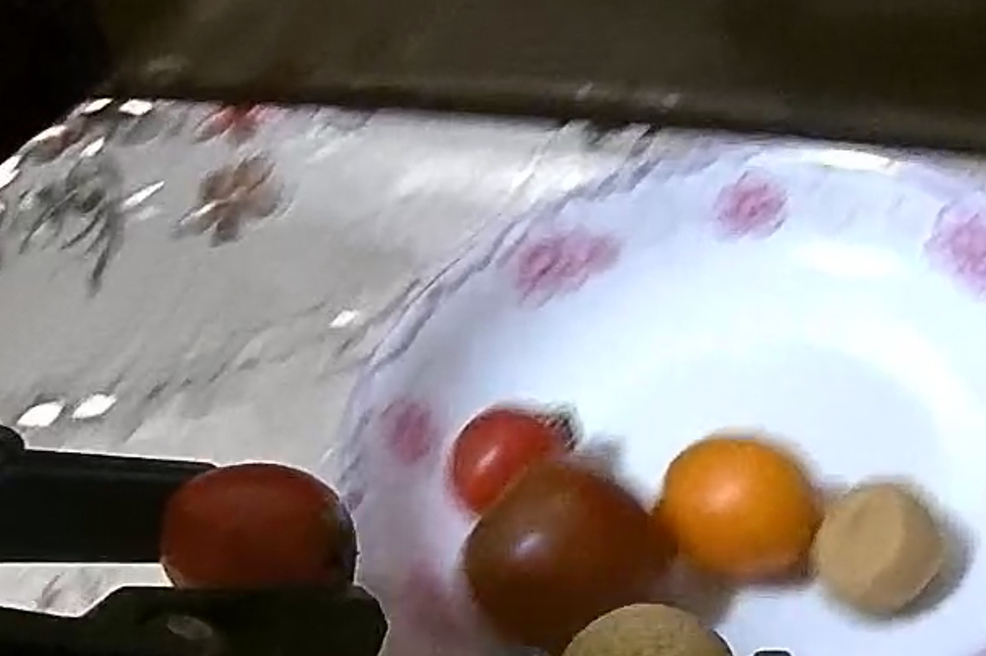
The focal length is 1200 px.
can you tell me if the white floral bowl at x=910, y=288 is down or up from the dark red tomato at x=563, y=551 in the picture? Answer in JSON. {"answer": "up"}
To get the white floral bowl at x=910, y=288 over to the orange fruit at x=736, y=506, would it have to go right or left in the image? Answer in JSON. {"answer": "left"}
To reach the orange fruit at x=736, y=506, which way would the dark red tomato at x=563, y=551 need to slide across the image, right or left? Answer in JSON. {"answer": "right"}
